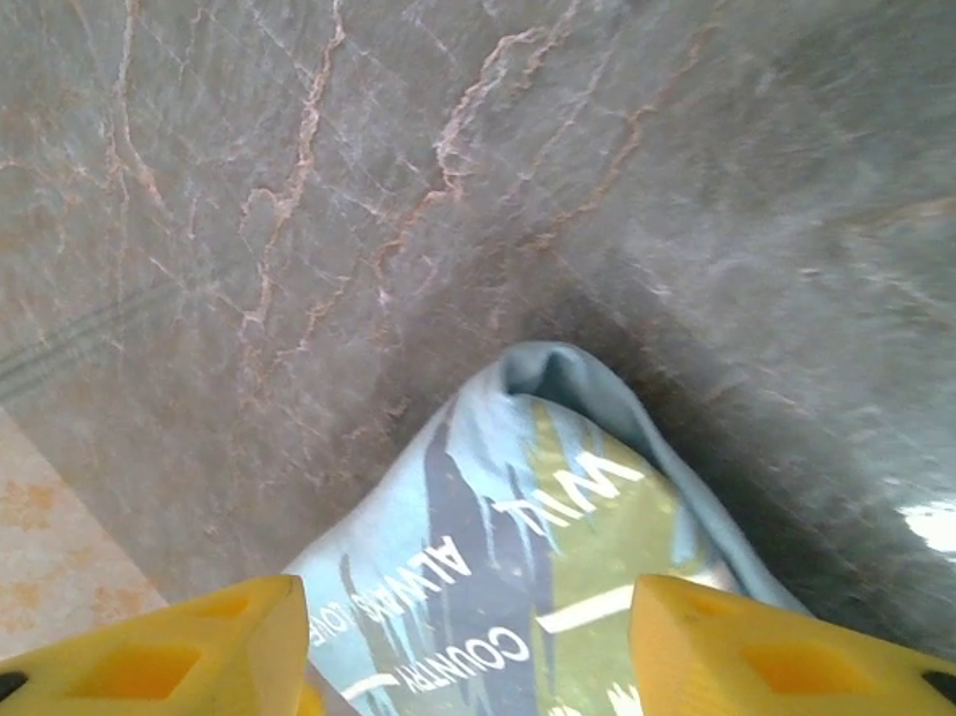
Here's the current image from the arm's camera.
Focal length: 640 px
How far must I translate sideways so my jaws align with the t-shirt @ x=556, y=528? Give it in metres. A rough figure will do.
About 0.02 metres to the right, I think.
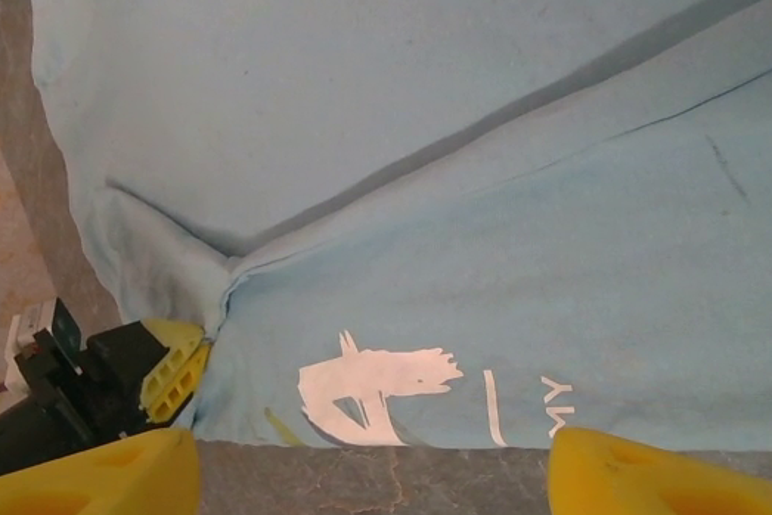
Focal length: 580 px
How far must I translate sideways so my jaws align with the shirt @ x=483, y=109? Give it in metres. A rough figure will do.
About 0.04 metres to the right, I think.
